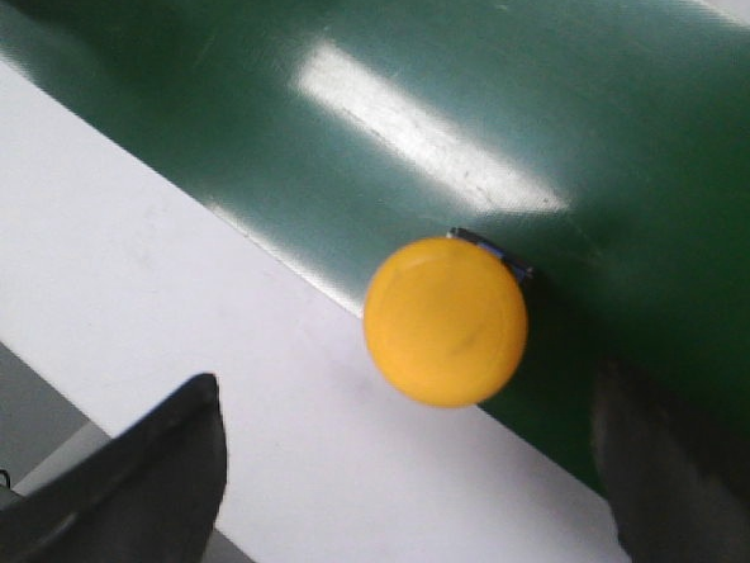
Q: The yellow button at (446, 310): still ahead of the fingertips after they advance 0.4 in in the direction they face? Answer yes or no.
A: yes
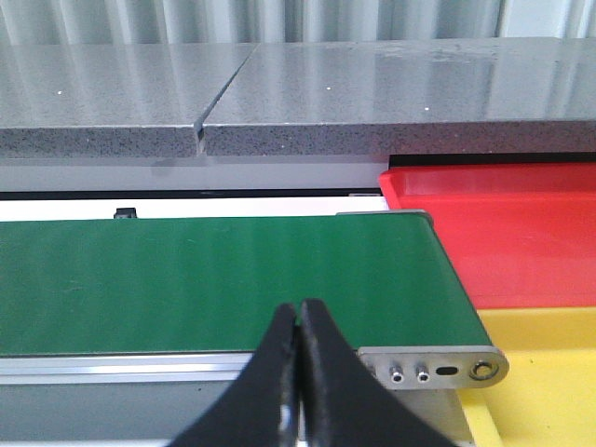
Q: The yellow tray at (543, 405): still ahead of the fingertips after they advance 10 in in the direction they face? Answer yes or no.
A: no
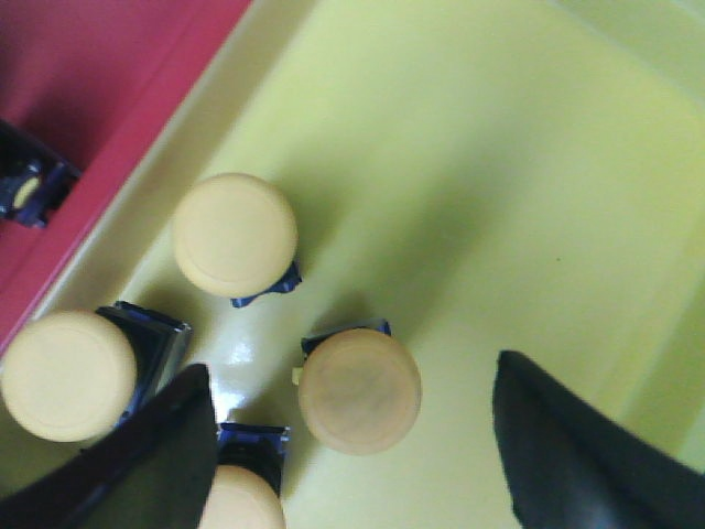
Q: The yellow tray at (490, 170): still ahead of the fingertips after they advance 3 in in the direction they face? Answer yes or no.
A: yes
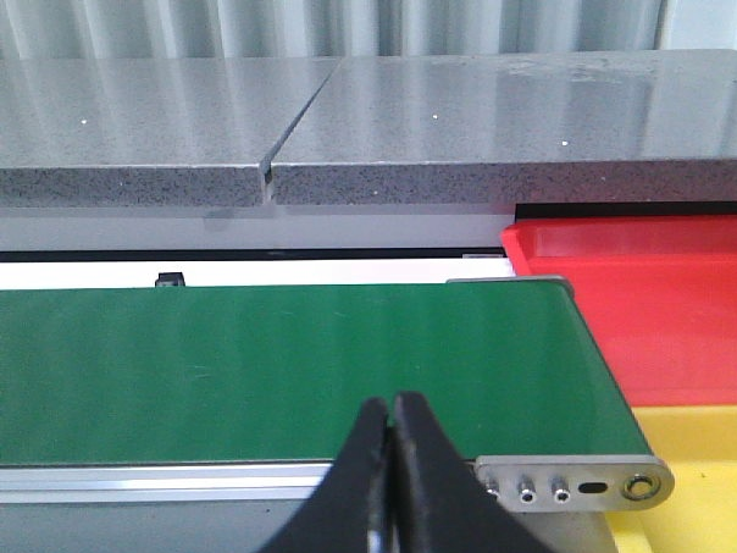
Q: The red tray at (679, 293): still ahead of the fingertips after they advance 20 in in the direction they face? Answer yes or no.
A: no
